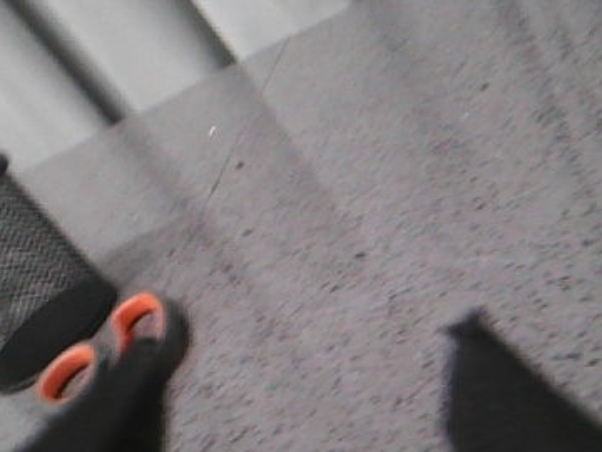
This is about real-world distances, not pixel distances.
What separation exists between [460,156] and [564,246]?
9.7 cm

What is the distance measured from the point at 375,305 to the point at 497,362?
214mm

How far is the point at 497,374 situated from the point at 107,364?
0.047 m

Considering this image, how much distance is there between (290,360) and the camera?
31.8cm

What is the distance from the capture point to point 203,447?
308 mm

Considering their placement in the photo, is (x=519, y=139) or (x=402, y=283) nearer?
(x=402, y=283)

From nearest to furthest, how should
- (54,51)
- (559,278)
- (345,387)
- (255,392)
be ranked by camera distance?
(559,278), (345,387), (255,392), (54,51)

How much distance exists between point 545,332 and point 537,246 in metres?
0.042

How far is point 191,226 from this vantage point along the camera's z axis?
0.478 meters

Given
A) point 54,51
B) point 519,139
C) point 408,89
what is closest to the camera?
point 519,139

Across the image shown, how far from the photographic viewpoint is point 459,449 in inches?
9.38

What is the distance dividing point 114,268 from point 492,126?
0.243m

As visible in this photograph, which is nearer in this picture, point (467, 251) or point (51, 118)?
point (467, 251)

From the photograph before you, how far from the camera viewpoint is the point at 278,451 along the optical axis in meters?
0.282

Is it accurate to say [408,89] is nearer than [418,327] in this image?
No

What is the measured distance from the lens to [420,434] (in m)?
0.250

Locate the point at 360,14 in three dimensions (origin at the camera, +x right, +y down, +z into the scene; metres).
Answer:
(0.046, -0.163, 0.620)

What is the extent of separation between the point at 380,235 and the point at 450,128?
7.6 cm

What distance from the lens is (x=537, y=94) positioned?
37.0 centimetres

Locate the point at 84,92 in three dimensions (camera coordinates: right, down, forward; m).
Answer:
(-0.213, -0.131, 0.801)

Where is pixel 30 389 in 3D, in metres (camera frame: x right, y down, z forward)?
(-0.137, 0.082, 0.427)

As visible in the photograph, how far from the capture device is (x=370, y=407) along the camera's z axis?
0.272 meters

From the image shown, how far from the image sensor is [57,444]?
8.5 cm
